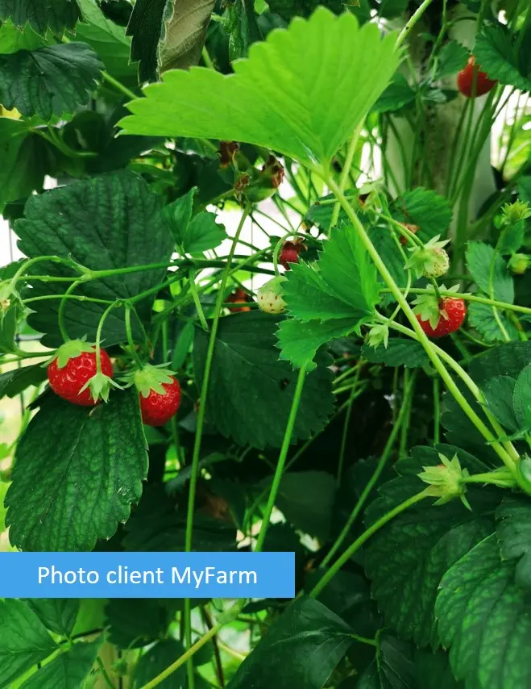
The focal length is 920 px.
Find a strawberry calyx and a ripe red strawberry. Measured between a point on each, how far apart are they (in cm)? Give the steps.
Strawberry calyx: at (151, 378), depth ≈ 43.5 cm
Ripe red strawberry: at (80, 373), depth ≈ 42.0 cm
Gap in the image plane ≈ 3.1 cm
Depth gap = 43.5 − 42.0 = 1.5 cm
Distance = √(gap in the image plane² + depth gap²) = √(3.1² + 1.5²) = 3.4 cm
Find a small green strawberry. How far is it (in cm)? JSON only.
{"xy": [429, 259], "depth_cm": 39.9}
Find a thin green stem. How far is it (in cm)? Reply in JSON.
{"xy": [375, 475], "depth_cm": 48.3}
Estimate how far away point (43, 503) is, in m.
0.419
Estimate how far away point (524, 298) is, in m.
0.528
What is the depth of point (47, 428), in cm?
44.2
